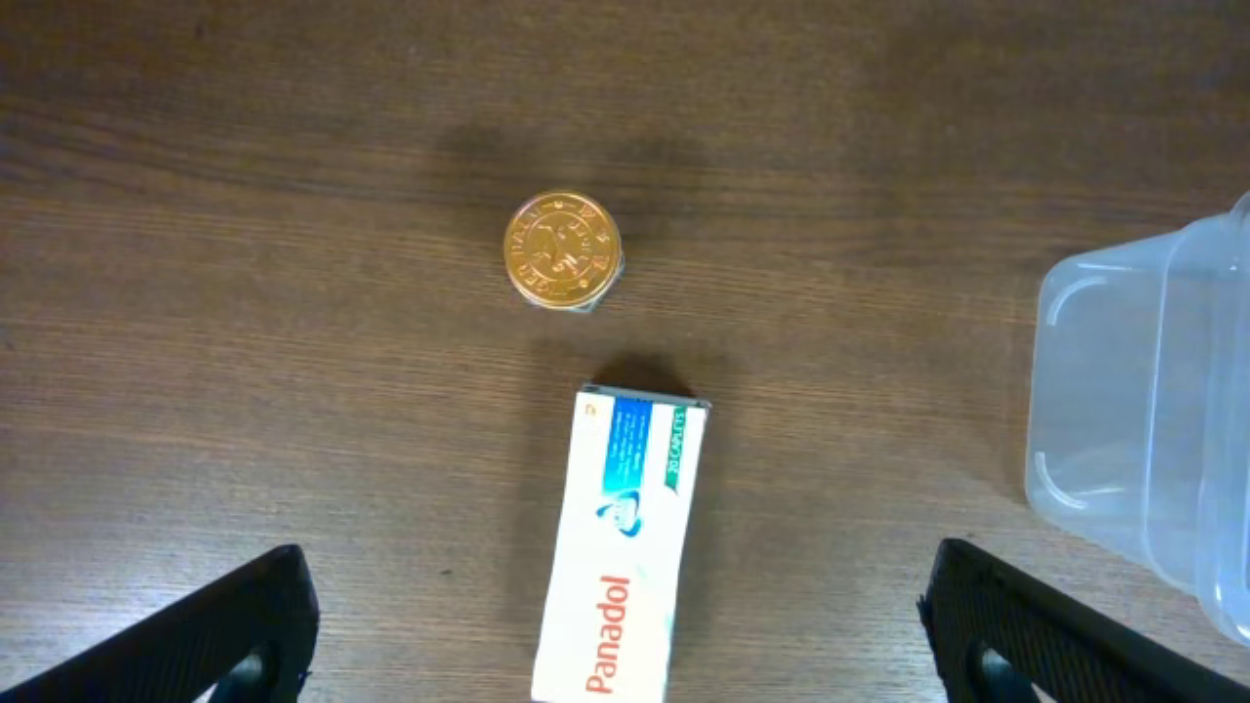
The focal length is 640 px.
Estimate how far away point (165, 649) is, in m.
0.066
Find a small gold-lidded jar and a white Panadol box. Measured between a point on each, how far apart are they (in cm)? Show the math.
Small gold-lidded jar: pixel (567, 248), depth ~ 21.3 cm
White Panadol box: pixel (625, 557), depth ~ 23.1 cm
Gap across the image ~ 11.1 cm
Depth gap = 23.1 - 21.3 = 1.8 cm
Straight-line distance = sqrt(gap across the image**2 + depth gap**2) = sqrt(11.1**2 + 1.8**2) = 11.2 cm
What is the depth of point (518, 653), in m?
0.265
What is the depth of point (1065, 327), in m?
0.258
